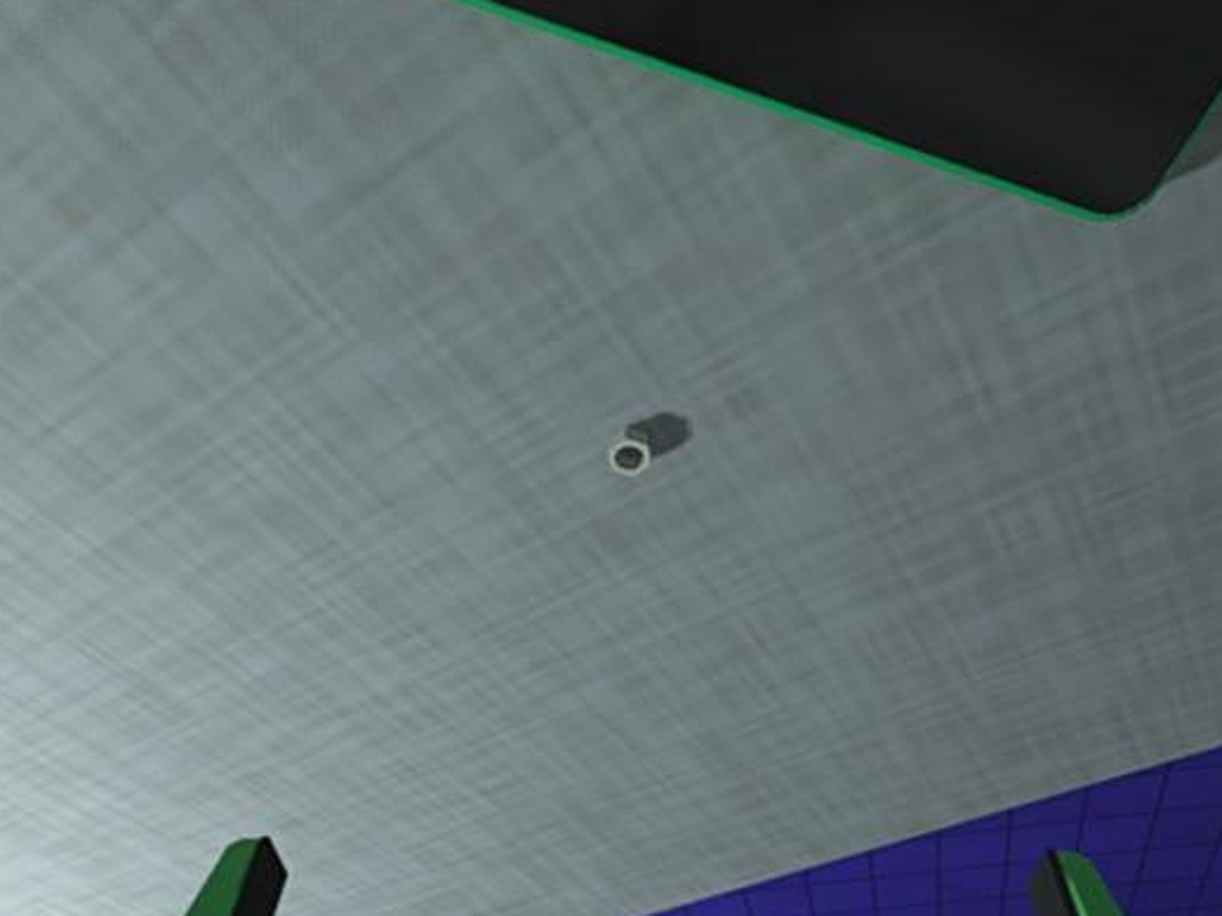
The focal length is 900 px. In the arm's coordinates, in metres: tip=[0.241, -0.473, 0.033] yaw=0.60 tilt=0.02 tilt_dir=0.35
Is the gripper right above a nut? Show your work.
Nut: pixel (629, 462)
Where the gripper would land: (652, 417)
Offset right in the picture ≈ -0.005 m
Offset up in the picture ≈ -0.011 m
Picture right, in the arm's axes = (cos(yaw), sin(yaw)) = (cos(0.60), sin(0.60)) = (0.825, 0.565)
Picture up, in the arm's axes = (-sin(yaw), cos(yaw)) = (-0.565, 0.825)
Move = offset right × picture right + offset up × picture up = -0.005 × (0.825, 0.565) + (-0.011) × (-0.565, 0.825) = (0.002, -0.012) m
Goal = tip + move = (0.241, -0.473) + (0.002, -0.012) = (0.243, -0.485) m
Distance to move = √(0.002² + (-0.012)²) = 0.012 m
Lined up (within 0.02 m)? 0.012 < 0.02, so yes
